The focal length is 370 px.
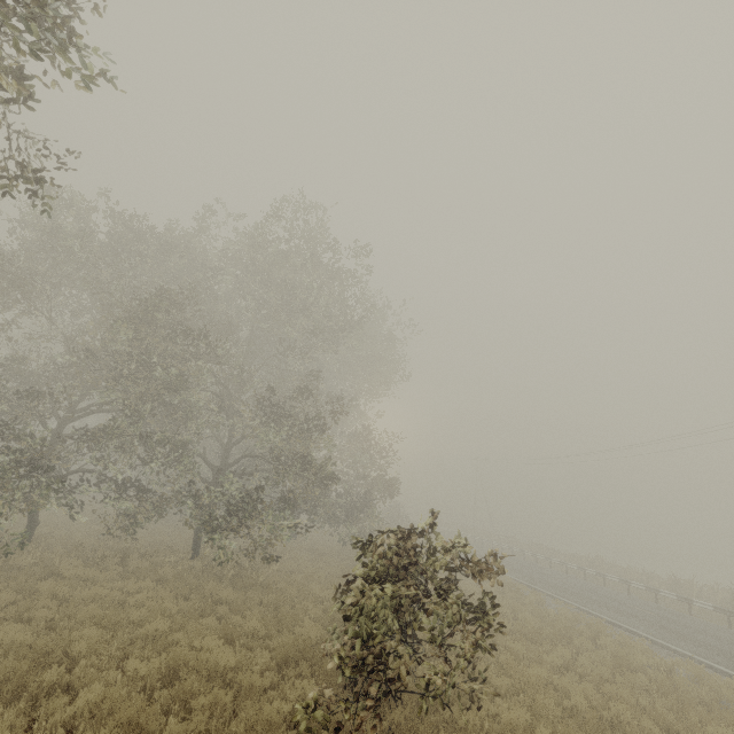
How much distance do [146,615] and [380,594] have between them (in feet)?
23.3

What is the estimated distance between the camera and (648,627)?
1568 centimetres

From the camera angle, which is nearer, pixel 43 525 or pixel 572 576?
pixel 43 525

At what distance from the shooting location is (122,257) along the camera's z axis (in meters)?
14.4

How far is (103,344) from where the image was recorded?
43.9 ft

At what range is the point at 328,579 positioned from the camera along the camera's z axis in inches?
614

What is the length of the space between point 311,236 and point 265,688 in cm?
1632

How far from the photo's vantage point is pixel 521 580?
23031mm

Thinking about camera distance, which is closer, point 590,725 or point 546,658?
point 590,725

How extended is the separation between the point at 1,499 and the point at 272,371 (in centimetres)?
1347

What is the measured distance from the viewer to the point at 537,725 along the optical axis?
6.93m

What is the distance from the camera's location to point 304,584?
45.3ft

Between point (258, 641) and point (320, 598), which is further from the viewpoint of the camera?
point (320, 598)

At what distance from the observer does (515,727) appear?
259 inches

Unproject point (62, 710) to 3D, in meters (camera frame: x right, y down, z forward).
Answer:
(-4.76, 5.37, 5.74)

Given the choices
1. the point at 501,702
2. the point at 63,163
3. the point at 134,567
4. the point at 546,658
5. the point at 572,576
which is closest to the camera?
the point at 63,163

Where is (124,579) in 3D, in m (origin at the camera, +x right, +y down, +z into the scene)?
(-8.14, 7.14, 12.32)

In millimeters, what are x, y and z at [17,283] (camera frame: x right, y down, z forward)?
(-13352, -3179, 14031)

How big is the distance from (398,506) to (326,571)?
23.4 meters

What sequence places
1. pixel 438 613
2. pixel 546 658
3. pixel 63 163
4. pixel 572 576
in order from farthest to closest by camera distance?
pixel 572 576 > pixel 546 658 > pixel 438 613 > pixel 63 163

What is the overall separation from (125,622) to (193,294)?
1059 cm
